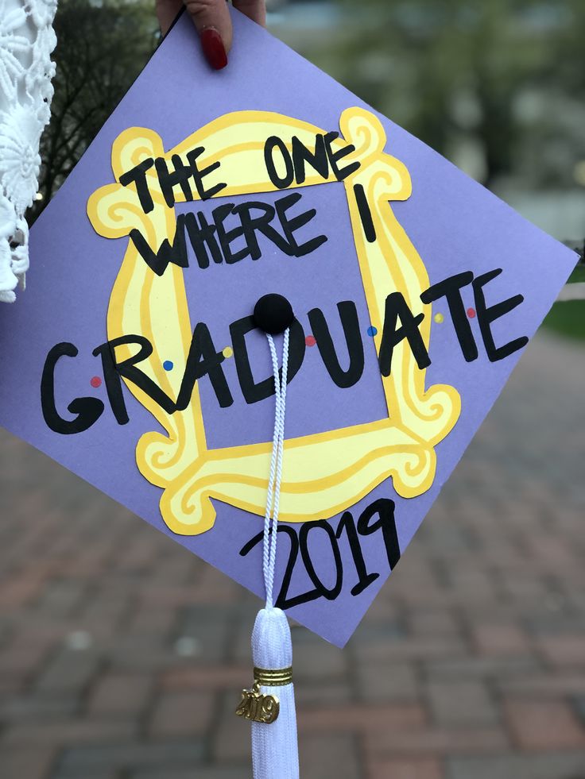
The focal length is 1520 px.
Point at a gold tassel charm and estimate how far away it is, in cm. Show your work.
Location: (262, 700)
Edge pixels: (249, 719), (283, 668)
Size in the image = √((283 − 249)² + (719 − 668)²) = 61 px
True size ≈ 3.2 cm
Distance from the camera = focal length × true size / size in the image = 1520 × 3.2 / 61 = 79.7 cm
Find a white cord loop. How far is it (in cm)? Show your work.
Location: (275, 466)
Edge pixels: (268, 607), (287, 328)
Size in the image = √((287 − 268)² + (607 − 328)²) = 280 px
True size ≈ 14.7 cm
Distance from the camera = focal length × true size / size in the image = 1520 × 14.7 / 280 = 79.8 cm
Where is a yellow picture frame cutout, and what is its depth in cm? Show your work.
Location: (170, 333)
Edge pixels: (221, 117), (319, 518)
Size in the image = √((319 − 221)² + (518 − 117)²) = 413 px
True size ≈ 21.9 cm
Distance from the camera = focal length × true size / size in the image = 1520 × 21.9 / 413 = 80.6 cm
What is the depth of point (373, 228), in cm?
81.6
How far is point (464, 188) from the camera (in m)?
0.82
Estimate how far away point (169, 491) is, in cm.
80.3
